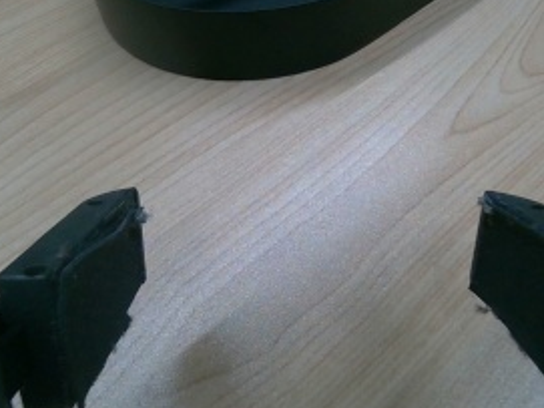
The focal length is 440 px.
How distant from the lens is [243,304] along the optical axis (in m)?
0.125

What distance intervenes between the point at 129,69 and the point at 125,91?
14 mm

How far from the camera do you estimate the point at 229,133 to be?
16.1 cm

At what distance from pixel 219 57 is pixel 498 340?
5.23 inches

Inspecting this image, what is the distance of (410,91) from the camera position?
0.167m

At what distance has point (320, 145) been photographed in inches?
6.09

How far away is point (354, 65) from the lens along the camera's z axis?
177 millimetres

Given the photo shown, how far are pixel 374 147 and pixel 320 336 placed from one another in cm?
6.9

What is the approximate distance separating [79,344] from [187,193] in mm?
80

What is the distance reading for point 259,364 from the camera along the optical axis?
116 mm

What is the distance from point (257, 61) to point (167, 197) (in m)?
0.065

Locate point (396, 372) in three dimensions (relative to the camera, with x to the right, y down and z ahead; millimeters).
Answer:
(32, 43, 113)

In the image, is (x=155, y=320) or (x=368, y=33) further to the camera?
(x=368, y=33)

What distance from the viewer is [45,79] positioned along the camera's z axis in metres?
0.184

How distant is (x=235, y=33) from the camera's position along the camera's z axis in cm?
15.8

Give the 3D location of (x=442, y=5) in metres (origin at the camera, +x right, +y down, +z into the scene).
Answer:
(0.078, -0.091, 0.196)

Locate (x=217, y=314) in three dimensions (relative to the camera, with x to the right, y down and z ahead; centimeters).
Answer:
(-1.5, 3.1, 12.4)

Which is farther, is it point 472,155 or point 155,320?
point 472,155

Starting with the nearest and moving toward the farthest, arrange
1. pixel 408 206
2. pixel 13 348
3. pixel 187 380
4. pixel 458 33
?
pixel 13 348, pixel 187 380, pixel 408 206, pixel 458 33

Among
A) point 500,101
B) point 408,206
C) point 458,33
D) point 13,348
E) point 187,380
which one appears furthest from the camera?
point 458,33

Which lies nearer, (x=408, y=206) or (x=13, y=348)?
(x=13, y=348)

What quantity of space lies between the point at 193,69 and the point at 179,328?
0.104 m

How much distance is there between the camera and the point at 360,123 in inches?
6.26
